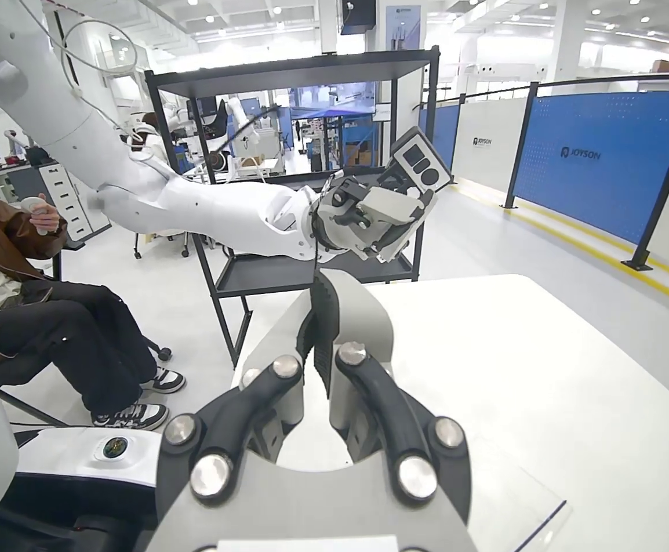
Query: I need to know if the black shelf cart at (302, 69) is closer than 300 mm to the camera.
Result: No
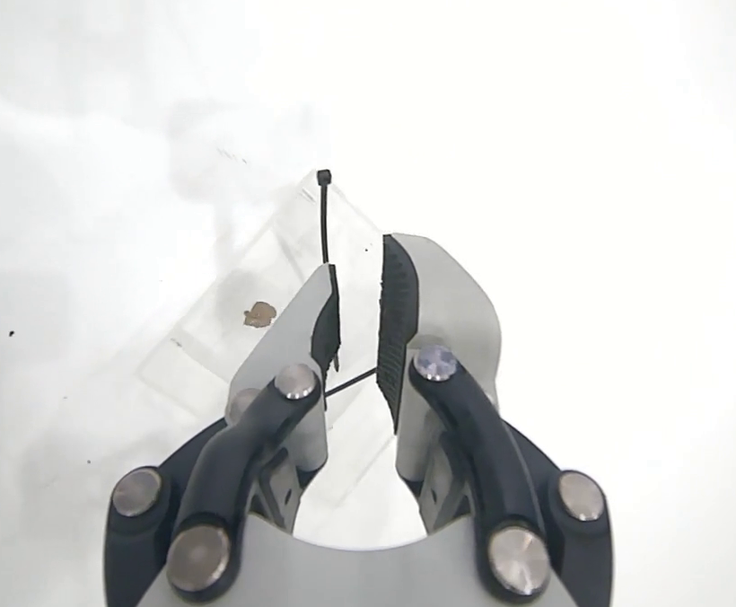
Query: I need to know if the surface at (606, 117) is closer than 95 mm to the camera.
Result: No
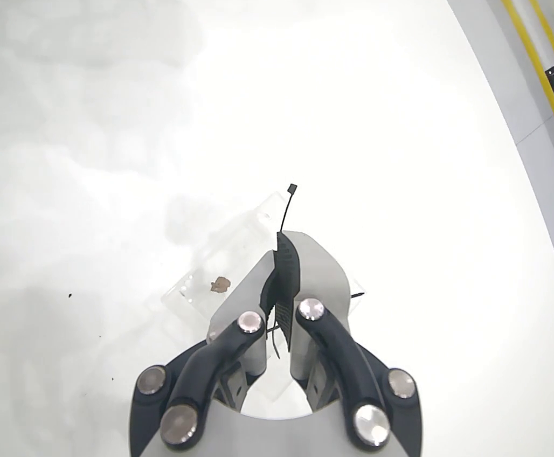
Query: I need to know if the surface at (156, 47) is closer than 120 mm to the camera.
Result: No
